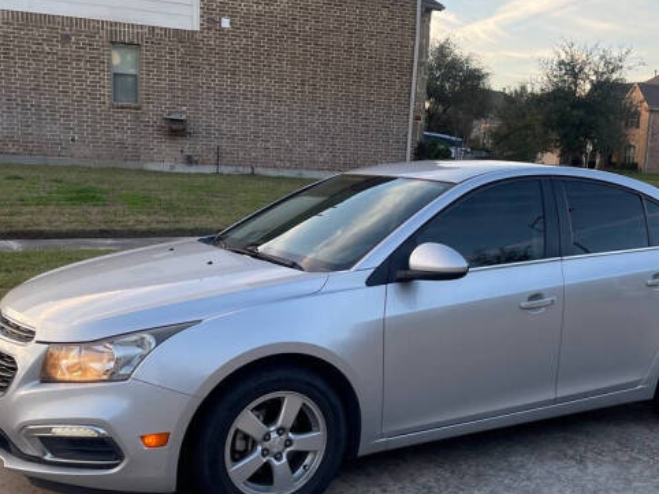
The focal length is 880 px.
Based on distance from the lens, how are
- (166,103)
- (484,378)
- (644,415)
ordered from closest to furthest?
1. (484,378)
2. (644,415)
3. (166,103)

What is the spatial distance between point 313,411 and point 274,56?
19.0 metres

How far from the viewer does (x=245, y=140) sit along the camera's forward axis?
72.9ft

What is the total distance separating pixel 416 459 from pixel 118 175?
14190mm

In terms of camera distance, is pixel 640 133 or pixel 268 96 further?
pixel 640 133

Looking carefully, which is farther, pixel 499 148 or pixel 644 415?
pixel 499 148

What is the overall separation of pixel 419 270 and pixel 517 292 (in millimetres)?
683

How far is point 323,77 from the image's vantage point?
22.5 m

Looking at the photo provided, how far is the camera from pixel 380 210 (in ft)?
15.3

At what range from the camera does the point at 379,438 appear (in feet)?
13.6

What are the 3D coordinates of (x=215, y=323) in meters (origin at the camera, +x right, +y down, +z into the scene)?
(-0.48, 0.32, 3.71)

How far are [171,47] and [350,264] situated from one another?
18197mm

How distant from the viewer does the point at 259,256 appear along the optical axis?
4600mm

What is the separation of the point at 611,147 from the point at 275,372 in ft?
133

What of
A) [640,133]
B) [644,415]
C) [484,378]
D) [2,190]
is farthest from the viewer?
[640,133]

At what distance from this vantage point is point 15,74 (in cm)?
2035

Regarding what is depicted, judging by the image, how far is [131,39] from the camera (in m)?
21.0

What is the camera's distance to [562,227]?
4.82m

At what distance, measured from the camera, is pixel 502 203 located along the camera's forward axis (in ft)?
15.5

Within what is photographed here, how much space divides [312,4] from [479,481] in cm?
1911

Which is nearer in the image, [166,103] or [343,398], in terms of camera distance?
[343,398]

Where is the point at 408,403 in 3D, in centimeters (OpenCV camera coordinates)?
(38, 75, 417)

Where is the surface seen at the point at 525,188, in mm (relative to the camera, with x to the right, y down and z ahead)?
(1093, -329, 4841)
